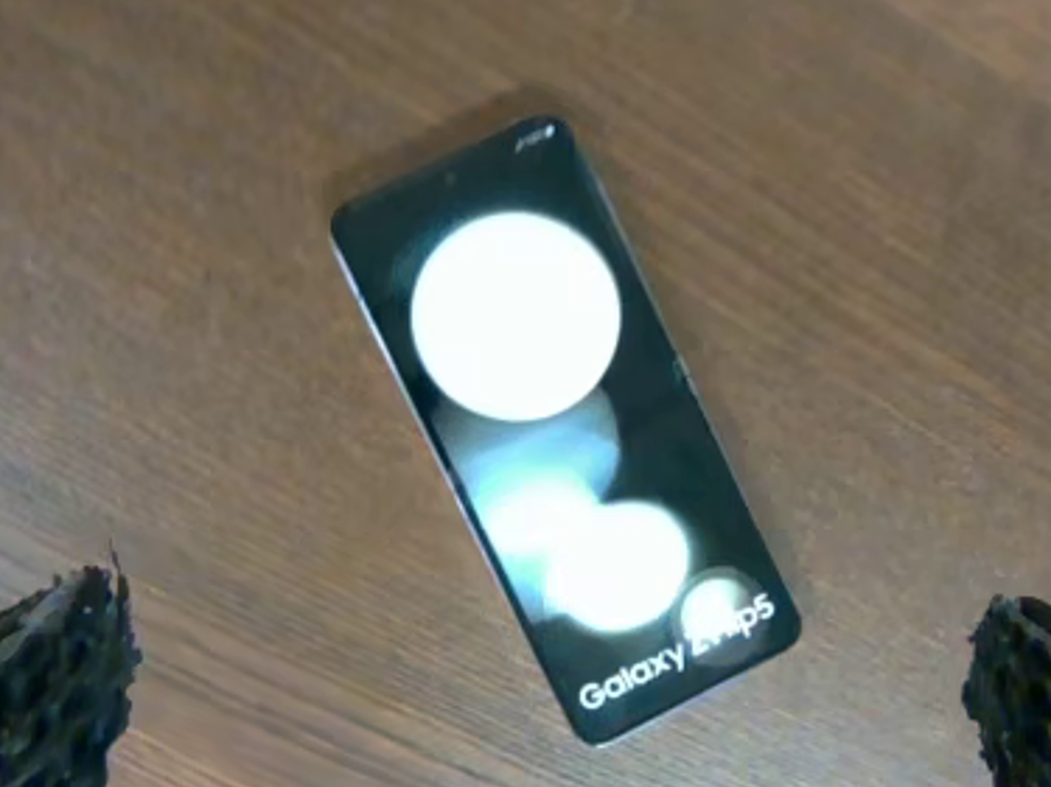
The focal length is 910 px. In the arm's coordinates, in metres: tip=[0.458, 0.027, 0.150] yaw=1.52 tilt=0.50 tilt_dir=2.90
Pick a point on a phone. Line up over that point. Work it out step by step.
Phone: pixel (486, 256)
Going straight down, the gripper lands at: (508, 458)
Offset right in the picture: about -0.008 m
Offset up in the picture: about 0.056 m
Picture right, in the arm's axes = (cos(yaw), sin(yaw)) = (cos(1.52), sin(1.52)) = (0.051, 0.999)
Picture up, in the arm's axes = (-sin(yaw), cos(yaw)) = (-0.999, 0.051)
Move = offset right * picture right + offset up * picture up = -0.008 * (0.051, 0.999) + 0.056 * (-0.999, 0.051) = (-0.056, -0.005) m
New position = tip + move = (0.458, 0.027) + (-0.056, -0.005) = (0.402, 0.022) m
Length of the move = sqrt((-0.056)^2 + (-0.005)^2) = 0.056 m
Lined up to begin with (within 0.02 m)? 0.056 >= 0.02, so no
